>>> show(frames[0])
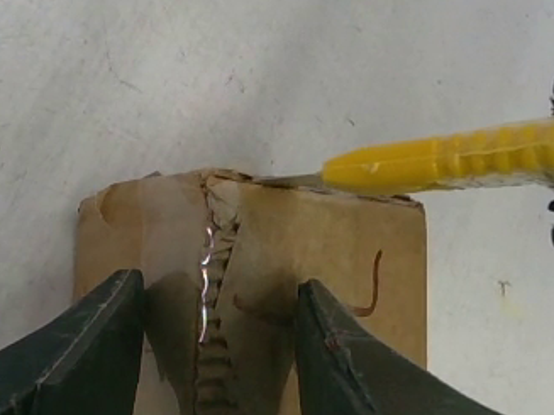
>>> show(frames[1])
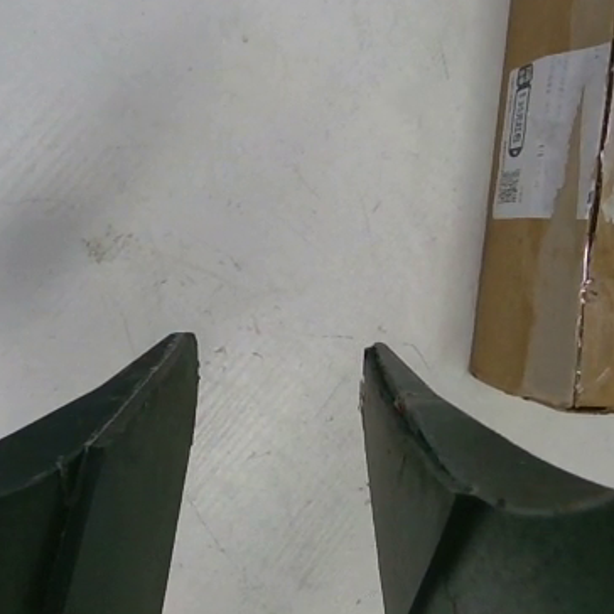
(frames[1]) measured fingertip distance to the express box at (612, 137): 20.4 cm
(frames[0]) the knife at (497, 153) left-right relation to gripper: Right
